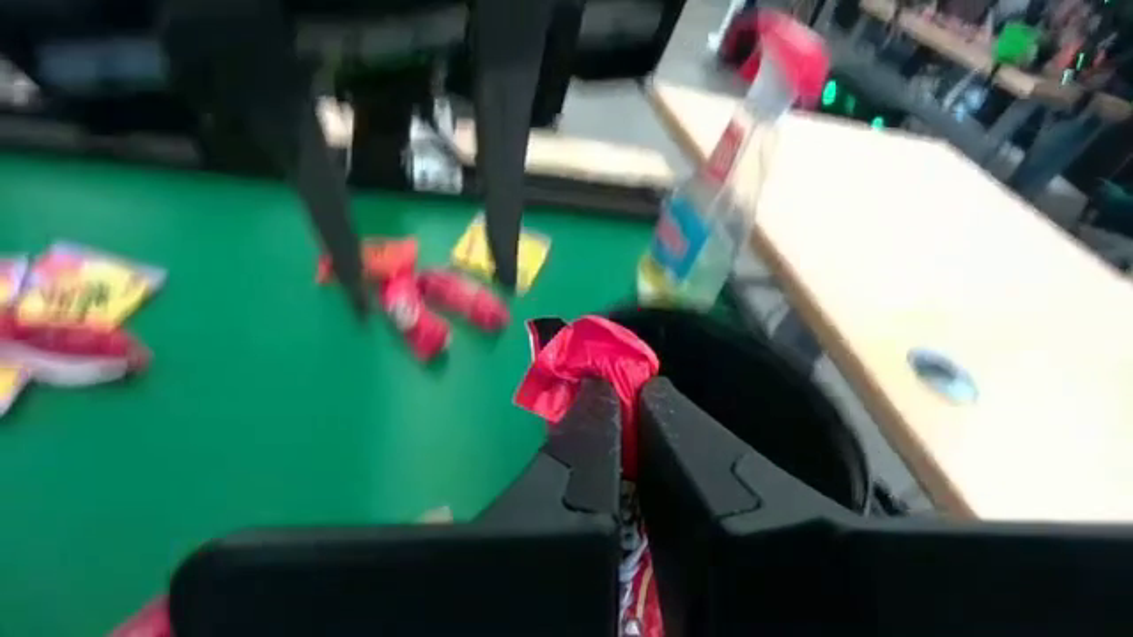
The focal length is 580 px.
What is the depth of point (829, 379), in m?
0.58
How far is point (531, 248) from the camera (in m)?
0.59
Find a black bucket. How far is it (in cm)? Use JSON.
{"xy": [744, 399], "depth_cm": 38.8}
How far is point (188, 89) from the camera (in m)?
0.14
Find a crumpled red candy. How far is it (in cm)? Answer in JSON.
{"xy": [585, 361], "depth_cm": 11.2}
